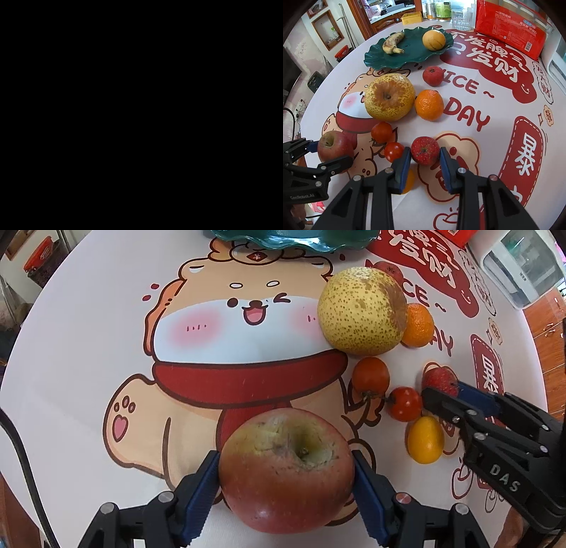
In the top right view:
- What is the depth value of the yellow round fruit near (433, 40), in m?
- 0.185 metres
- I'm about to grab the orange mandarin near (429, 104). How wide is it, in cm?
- 3.7 centimetres
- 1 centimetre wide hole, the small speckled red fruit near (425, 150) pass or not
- nope
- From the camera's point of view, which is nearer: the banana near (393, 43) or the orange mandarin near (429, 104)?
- the orange mandarin
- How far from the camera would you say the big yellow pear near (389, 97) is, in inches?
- 4.8 inches
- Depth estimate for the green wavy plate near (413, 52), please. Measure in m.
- 0.220 metres
